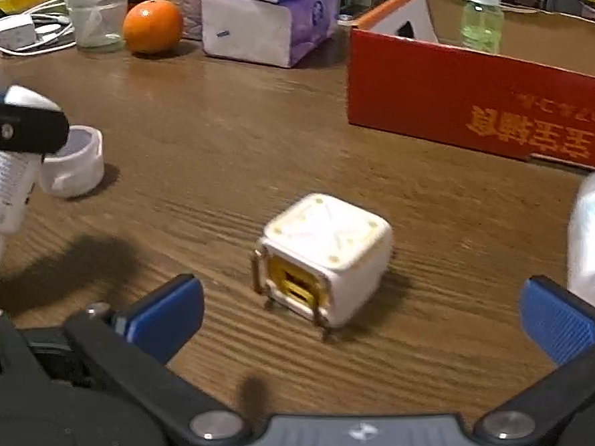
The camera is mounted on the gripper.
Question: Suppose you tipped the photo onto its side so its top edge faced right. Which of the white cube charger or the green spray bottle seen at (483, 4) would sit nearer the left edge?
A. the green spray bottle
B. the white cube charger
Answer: B

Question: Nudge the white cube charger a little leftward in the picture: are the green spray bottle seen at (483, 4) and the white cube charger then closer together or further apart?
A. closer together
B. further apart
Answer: B

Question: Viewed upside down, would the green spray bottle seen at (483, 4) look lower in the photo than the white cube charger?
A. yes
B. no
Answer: A

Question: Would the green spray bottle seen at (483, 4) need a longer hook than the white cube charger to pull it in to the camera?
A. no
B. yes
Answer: B

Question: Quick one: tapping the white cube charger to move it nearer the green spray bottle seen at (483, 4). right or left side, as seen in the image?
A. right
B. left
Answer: B

